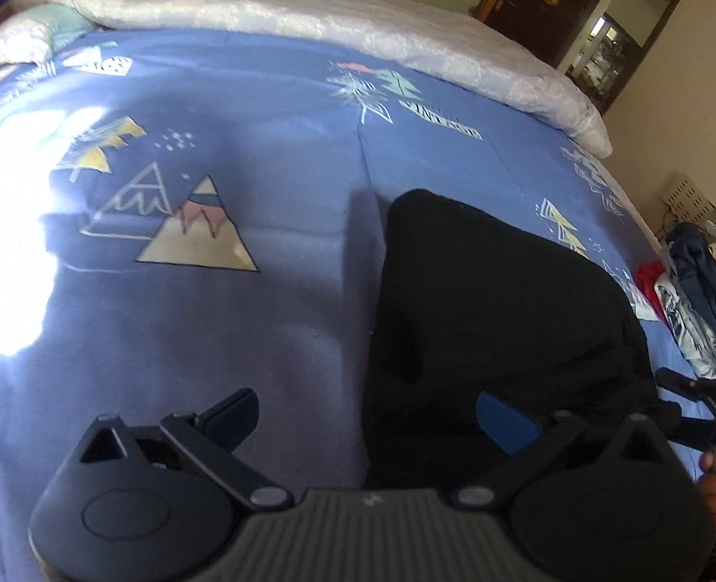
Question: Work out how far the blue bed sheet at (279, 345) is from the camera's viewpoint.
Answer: 8.0 inches

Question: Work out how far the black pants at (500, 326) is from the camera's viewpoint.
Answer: 8.3 inches

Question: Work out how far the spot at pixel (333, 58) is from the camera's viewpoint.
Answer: 22.4 inches

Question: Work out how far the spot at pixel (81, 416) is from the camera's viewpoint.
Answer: 5.3 inches

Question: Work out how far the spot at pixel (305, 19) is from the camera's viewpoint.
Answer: 22.7 inches

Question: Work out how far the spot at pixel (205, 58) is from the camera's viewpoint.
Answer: 17.1 inches

